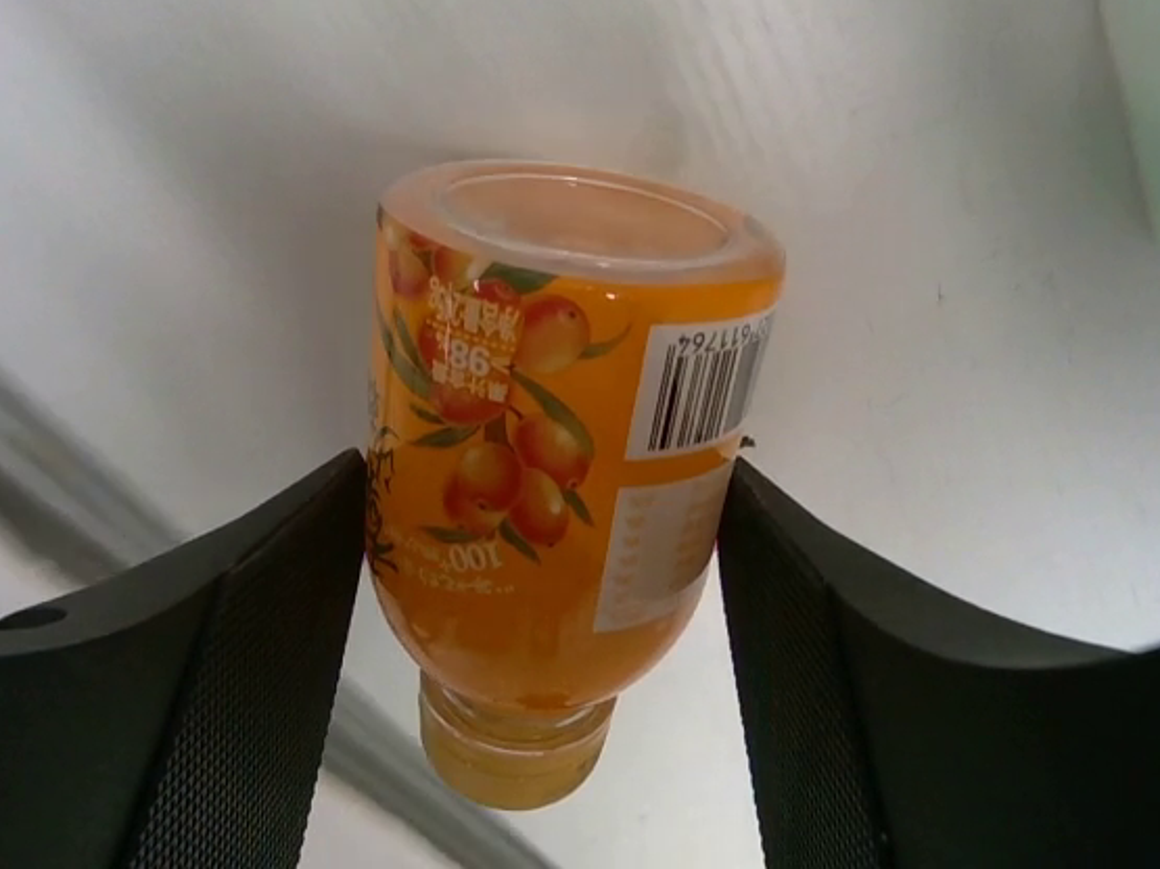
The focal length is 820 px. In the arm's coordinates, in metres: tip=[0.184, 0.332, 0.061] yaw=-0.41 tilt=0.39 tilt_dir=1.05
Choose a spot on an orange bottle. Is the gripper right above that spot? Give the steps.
Orange bottle: at (573, 324)
Spot straight below the gripper: (542, 471)
Offset right in the picture ≈ 0.005 m
Offset up in the picture ≈ 0.042 m
Picture right, in the arm's axes = (cos(yaw), sin(yaw)) = (cos(-0.41), sin(-0.41)) = (0.917, -0.399)
Picture up, in the arm's axes = (-sin(yaw), cos(yaw)) = (0.399, 0.917)
Move = offset right · picture right + offset up · picture up = 0.005 · (0.917, -0.399) + 0.042 · (0.399, 0.917) = (0.021, 0.037) m
Goal = tip + move = (0.184, 0.332) + (0.021, 0.037) = (0.205, 0.369) m
Distance to move = √(0.021² + 0.037²) = 0.043 m
Lined up (within 0.02 m)? 0.043 ≥ 0.02, so no
